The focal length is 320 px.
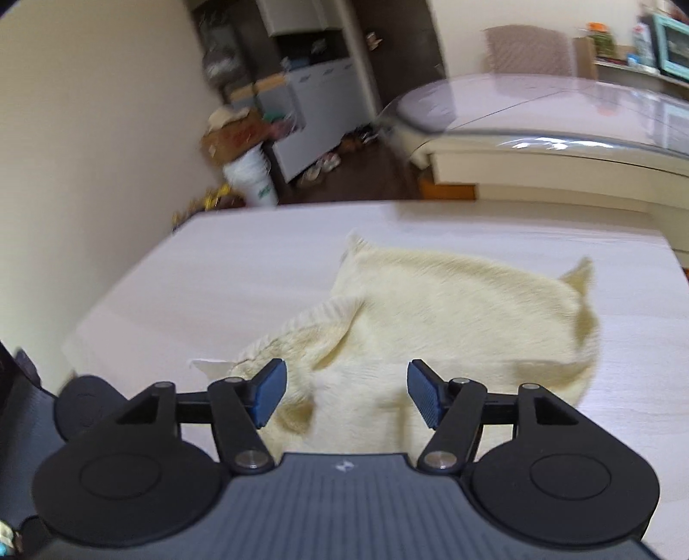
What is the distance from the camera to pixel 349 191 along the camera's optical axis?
79.87 inches

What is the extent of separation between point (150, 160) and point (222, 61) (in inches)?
34.18

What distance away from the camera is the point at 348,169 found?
2349mm

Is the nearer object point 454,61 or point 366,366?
point 366,366

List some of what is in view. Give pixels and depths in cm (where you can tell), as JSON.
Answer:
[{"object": "glass-topped table", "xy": [538, 112]}, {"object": "white table", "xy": [267, 259], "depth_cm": 37.9}]

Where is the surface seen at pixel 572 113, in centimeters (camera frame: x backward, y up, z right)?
(-30.6, 24.6, 31.3)

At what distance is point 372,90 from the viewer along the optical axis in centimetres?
282.0

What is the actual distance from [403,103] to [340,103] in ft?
8.067

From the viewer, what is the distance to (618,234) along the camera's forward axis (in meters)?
0.238

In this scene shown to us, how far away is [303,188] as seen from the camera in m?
2.272

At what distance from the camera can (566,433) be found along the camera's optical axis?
5.5cm

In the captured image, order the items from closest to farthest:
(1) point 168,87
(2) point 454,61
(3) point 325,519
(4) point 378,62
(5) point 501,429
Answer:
1. (3) point 325,519
2. (5) point 501,429
3. (2) point 454,61
4. (1) point 168,87
5. (4) point 378,62

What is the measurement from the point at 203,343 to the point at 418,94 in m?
0.597

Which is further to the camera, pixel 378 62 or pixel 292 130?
pixel 378 62

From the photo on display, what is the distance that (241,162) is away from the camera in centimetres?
185.4

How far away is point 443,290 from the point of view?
0.849 ft

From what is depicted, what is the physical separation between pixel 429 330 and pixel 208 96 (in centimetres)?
232.6

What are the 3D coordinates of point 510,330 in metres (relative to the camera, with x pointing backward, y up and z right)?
(-0.208, -0.027, 0.119)
